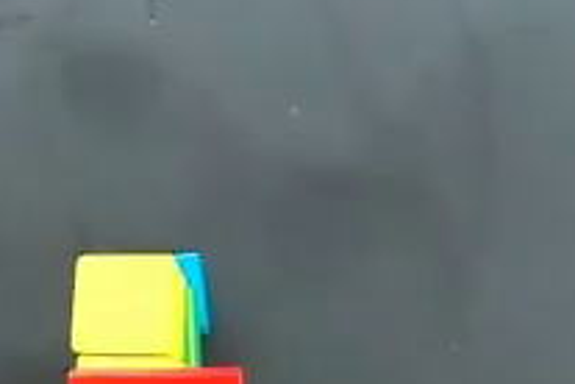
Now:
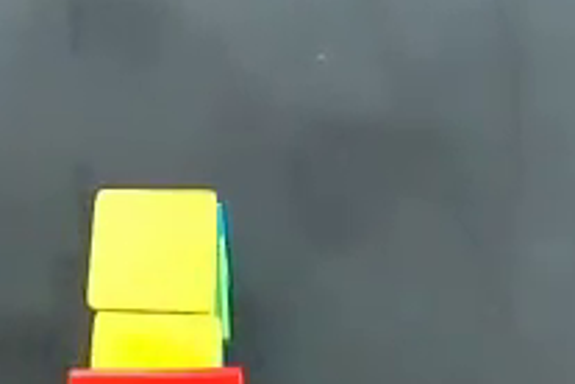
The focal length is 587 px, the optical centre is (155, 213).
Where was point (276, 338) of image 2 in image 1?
[256, 366]
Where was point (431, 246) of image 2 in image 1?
[400, 279]
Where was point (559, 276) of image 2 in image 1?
[527, 302]
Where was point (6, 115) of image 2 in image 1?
[15, 170]
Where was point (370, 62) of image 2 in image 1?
[344, 109]
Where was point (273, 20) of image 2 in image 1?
[254, 74]
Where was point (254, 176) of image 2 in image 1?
[235, 221]
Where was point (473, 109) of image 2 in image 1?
[442, 148]
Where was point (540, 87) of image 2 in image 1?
[509, 122]
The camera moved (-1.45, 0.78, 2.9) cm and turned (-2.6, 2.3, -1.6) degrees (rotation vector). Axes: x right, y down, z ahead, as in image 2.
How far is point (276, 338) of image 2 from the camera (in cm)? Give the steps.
In image 1: (256, 366)
Lens distortion: small
Corrected for the turn = (256, 366) rotated by (2.6, -2.3, 1.6) degrees = (227, 339)
Parallax in x = 227 - 276 = -49 px
Pixels from centre = 227 - 155 = 72 px
Depth = (focal length * move right - pixels from centre * move ahead) / parallax = (587 * (-1.45) - 72 * 2.9) / (-49) = (-851.15 - 208.8) / (-49) = -1059.95 / (-49) = 21.6 cm
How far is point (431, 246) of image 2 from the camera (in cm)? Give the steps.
In image 1: (400, 279)
Lens distortion: too large to triangulate
Depth: about 22.5 cm
